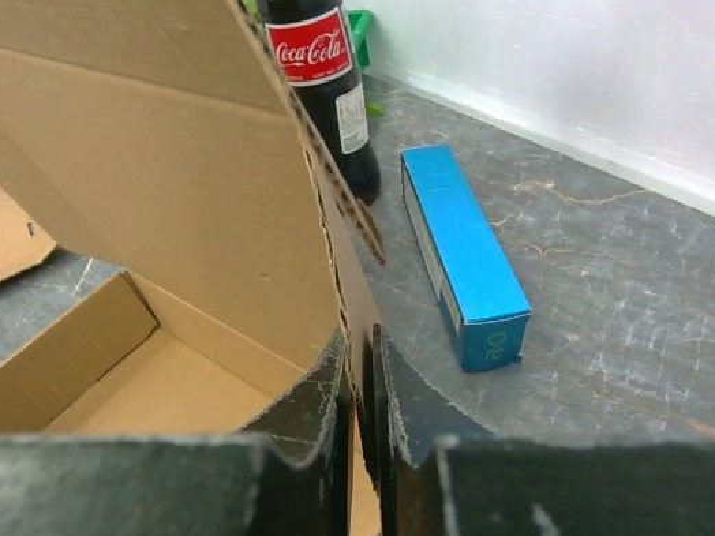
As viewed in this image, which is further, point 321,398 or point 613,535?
point 321,398

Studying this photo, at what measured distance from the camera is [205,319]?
32.2cm

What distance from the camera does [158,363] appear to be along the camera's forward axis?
0.393 meters

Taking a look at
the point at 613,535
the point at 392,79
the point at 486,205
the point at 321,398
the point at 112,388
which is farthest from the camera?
the point at 392,79

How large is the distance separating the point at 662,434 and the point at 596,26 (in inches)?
12.75

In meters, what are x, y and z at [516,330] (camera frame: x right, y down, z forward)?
(0.094, 0.037, 0.314)

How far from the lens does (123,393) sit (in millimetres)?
379

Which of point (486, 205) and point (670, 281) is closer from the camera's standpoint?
point (670, 281)

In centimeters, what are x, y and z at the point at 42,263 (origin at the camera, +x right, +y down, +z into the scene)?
(-30.1, -0.4, 51.4)

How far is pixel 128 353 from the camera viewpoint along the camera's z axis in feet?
1.322

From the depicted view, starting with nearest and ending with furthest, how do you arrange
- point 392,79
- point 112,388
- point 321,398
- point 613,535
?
point 613,535 → point 321,398 → point 112,388 → point 392,79

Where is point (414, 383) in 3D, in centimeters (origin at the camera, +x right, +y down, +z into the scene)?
(1.1, 2.2, 10.1)

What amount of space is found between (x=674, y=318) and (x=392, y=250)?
0.677 feet

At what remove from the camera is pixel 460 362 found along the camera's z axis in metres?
0.335

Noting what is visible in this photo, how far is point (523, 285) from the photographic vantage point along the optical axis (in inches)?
14.96

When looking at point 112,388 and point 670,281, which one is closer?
point 670,281

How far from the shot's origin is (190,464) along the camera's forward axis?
3.3 centimetres

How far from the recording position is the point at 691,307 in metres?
0.340

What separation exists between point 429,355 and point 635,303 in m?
0.142

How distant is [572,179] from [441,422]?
0.418m

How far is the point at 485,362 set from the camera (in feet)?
1.084

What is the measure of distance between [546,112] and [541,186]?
10.7 cm
